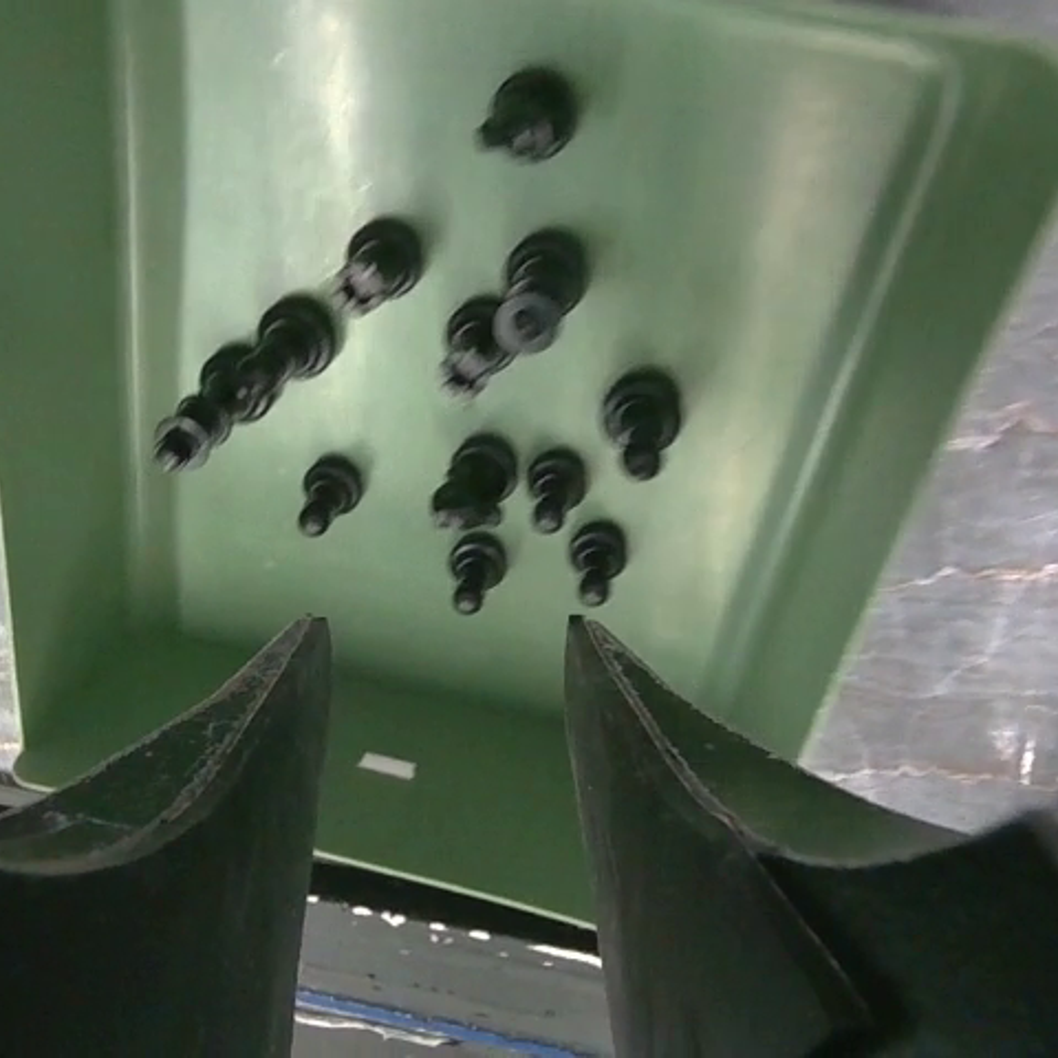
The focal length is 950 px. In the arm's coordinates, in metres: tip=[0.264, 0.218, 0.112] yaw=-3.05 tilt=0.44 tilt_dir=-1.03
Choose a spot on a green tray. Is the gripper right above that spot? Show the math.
Green tray: pixel (803, 181)
Where the gripper would land: (528, 414)
Offset right in the image ≈ 0.056 m
Offset up in the image ≈ 0.056 m
Image right, in the arm's axes = (cos(yaw), sin(yaw)) = (cos(-3.05), sin(-3.05)) = (-0.996, -0.091)
Image up, in the arm's axes = (-sin(yaw), cos(yaw)) = (0.091, -0.996)
Move = offset right × image right + offset up × image up = 0.056 × (-0.996, -0.091) + 0.056 × (0.091, -0.996) = (-0.051, -0.061) m
Target = tip + move = (0.264, 0.218) + (-0.051, -0.061) = (0.213, 0.157) m
Distance to move = √((-0.051)² + (-0.061)²) = 0.080 m
Lined up (within 0.02 m)? 0.080 ≥ 0.02, so no
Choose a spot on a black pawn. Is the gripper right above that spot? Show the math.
Black pawn: pixel (596, 552)
Where the gripper would land: (528, 414)
Offset right in the image ≈ 0.019 m
Offset up in the image ≈ -0.035 m
Image right, in the arm's axes = (cos(yaw), sin(yaw)) = (cos(-3.05), sin(-3.05)) = (-0.996, -0.091)
Image up, in the arm's axes = (-sin(yaw), cos(yaw)) = (0.091, -0.996)
Move = offset right × image right + offset up × image up = 0.019 × (-0.996, -0.091) + (-0.035) × (0.091, -0.996) = (-0.022, 0.033) m
Target = tip + move = (0.264, 0.218) + (-0.022, 0.033) = (0.242, 0.251) m
Distance to move = √((-0.022)² + 0.033²) = 0.040 m
Lined up (within 0.02 m)? 0.040 ≥ 0.02, so no
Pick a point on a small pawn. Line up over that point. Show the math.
Small pawn: pixel (336, 483)
Where the gripper would land: (528, 414)
Offset right in the image ≈ -0.049 m
Offset up in the image ≈ -0.020 m
Image right, in the arm's axes = (cos(yaw), sin(yaw)) = (cos(-3.05), sin(-3.05)) = (-0.996, -0.091)
Image up, in the arm's axes = (-sin(yaw), cos(yaw)) = (0.091, -0.996)
Move = offset right × image right + offset up × image up = -0.049 × (-0.996, -0.091) + (-0.020) × (0.091, -0.996) = (0.047, 0.024) m
Target = tip + move = (0.264, 0.218) + (0.047, 0.024) = (0.311, 0.242) m
Distance to move = √(0.047² + 0.024²) = 0.053 m
Lined up already (within 0.02 m)? 0.053 ≥ 0.02, so no
